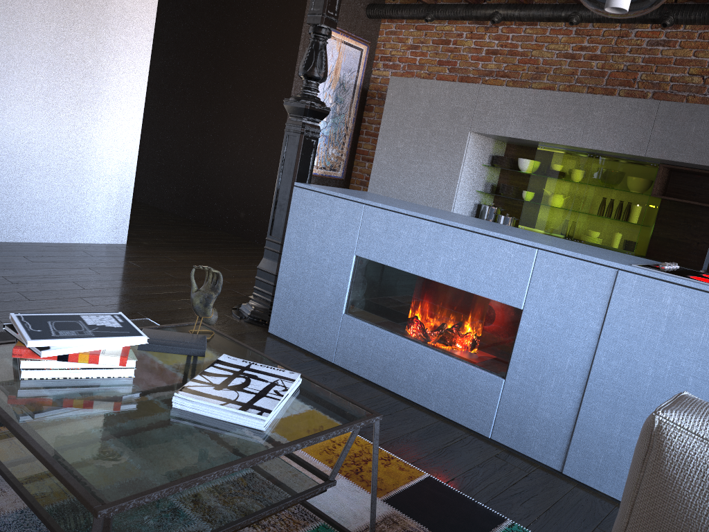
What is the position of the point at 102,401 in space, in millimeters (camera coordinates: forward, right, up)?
(1336, -549, -286)

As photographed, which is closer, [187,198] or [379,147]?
[379,147]

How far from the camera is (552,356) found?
2362 millimetres

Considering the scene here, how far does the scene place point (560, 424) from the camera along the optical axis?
7.70 ft

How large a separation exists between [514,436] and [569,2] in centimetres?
427

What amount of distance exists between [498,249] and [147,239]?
144 inches

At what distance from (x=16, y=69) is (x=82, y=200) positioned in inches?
38.8

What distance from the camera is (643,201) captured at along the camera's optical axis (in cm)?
460

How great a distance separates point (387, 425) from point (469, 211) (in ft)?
10.9

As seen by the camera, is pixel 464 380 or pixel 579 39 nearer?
pixel 464 380

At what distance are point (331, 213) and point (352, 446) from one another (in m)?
1.24

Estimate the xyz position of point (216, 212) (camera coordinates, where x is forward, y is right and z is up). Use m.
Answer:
(6.58, -1.48, 0.62)

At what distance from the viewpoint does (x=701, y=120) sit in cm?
405

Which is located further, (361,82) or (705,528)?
(361,82)

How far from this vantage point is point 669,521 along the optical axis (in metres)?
1.18

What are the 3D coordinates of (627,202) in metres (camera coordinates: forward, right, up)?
(4.67, 2.08, 0.51)

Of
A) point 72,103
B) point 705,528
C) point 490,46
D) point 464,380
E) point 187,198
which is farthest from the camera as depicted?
point 187,198

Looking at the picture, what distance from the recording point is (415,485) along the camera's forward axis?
2.05m

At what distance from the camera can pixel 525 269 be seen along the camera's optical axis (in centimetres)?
242

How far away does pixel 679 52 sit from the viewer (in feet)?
15.6

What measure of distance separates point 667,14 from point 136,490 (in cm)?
495

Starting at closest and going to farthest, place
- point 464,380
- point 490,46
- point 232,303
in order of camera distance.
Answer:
point 464,380 → point 232,303 → point 490,46

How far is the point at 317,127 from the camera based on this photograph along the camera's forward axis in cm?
348
